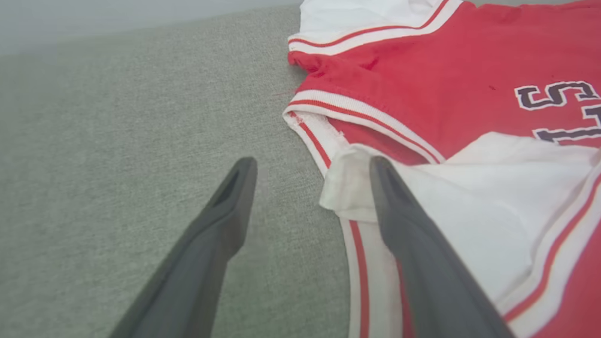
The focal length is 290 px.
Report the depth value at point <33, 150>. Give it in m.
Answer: around 0.194 m
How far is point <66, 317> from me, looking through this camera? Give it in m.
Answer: around 0.138 m
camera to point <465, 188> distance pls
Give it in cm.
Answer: around 13.8 cm
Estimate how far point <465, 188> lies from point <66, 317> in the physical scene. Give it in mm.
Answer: around 193 mm
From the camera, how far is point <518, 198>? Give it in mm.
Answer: around 139 mm
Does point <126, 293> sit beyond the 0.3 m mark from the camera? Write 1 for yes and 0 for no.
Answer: 0
